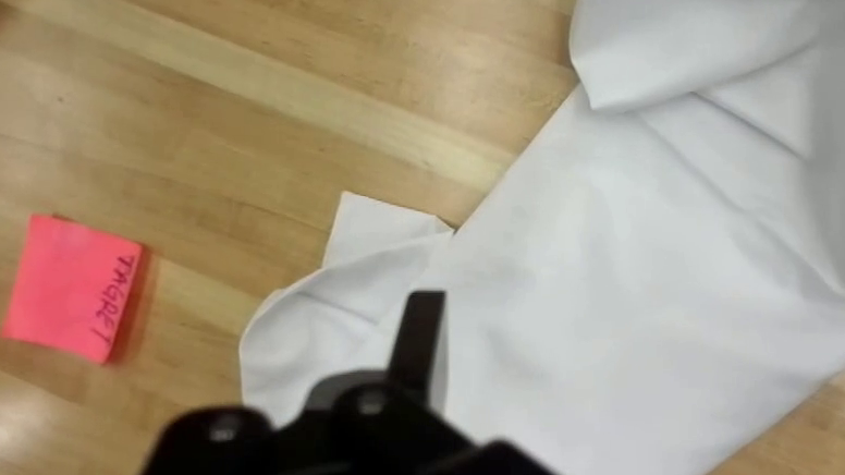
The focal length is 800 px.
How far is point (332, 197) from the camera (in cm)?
45.5
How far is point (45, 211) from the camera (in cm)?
47.8
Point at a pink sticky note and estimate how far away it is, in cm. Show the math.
Location: (80, 263)
Endpoints: (54, 347), (88, 228)
Span in the image = √((88 − 54)² + (347 − 228)²) = 124 px
True span ≈ 7.6 cm
Distance from the camera = focal length × true span / span in the image = 800 × 7.6 / 124 = 49.0 cm
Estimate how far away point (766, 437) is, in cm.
43.8
